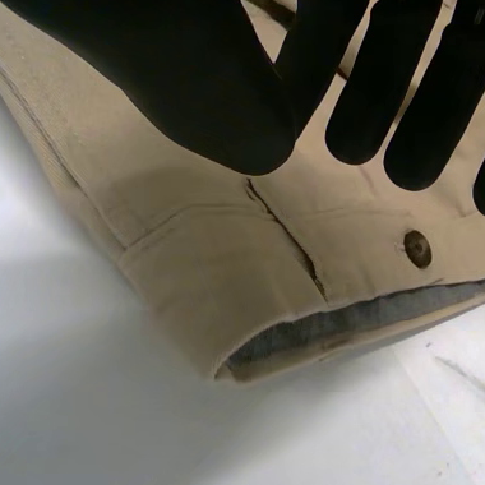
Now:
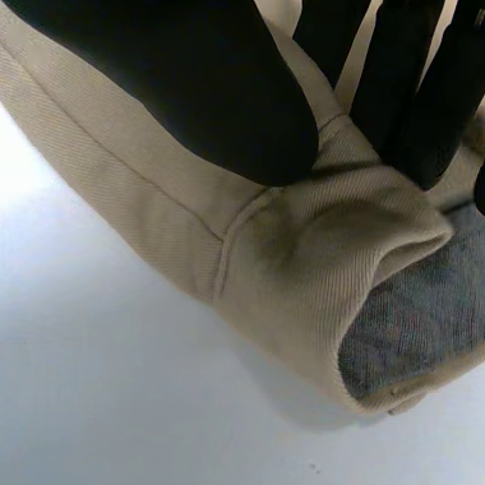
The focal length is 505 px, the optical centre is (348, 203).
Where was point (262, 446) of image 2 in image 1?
out of view
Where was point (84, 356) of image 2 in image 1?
out of view
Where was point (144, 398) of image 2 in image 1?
out of view
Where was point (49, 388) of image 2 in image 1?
out of view
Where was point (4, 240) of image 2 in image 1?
out of view
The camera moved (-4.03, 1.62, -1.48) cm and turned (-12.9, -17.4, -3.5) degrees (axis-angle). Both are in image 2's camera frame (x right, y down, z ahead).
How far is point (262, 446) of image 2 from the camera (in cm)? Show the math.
In image 1: out of view, so can't triangulate
Estimated depth ≈ 11.5 cm
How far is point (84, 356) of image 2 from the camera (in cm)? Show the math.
In image 1: out of view, so can't triangulate
Estimated depth ≈ 10.9 cm
